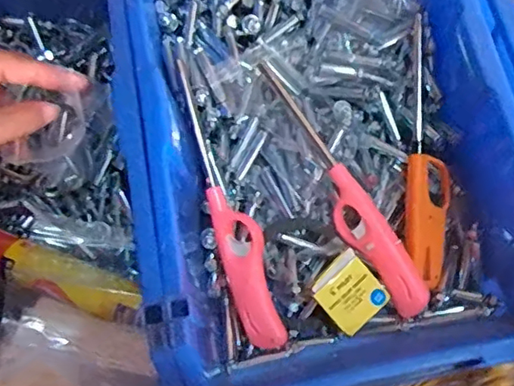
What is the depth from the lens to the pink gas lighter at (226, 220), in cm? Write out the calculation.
Edge pixels: (183, 62), (255, 346)
True size across the line of sight ≈ 26.8 cm
Size in pixels = √((255 − 183)² + (346 − 62)²) = 293 px
Focal length ≈ 560 px
Depth = focal length × true size ÷ size in pixels = 560 × 26.8 ÷ 293 = 51.2 cm
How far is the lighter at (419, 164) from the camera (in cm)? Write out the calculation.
Edge pixels: (421, 13), (421, 276)
True size across the line of sight ≈ 25.2 cm
Size in pixels = 276 − 13 = 263 px
Depth = focal length × true size ÷ size in pixels = 560 × 25.2 ÷ 263 = 53.7 cm
